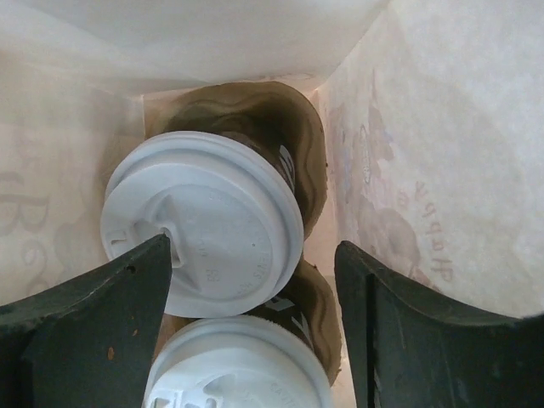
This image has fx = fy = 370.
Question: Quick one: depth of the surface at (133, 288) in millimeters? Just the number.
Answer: 113

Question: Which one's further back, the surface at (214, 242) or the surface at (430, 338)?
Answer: surface at (214, 242)

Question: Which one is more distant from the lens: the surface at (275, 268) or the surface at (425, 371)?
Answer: surface at (275, 268)

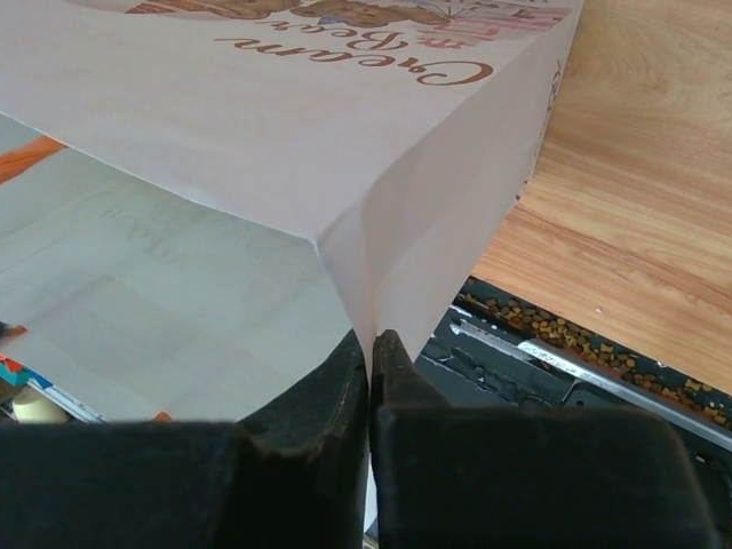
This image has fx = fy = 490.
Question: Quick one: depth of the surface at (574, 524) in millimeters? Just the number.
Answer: 29

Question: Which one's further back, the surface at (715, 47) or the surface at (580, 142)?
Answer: surface at (580, 142)

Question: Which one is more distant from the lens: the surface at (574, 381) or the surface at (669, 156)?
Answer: surface at (574, 381)

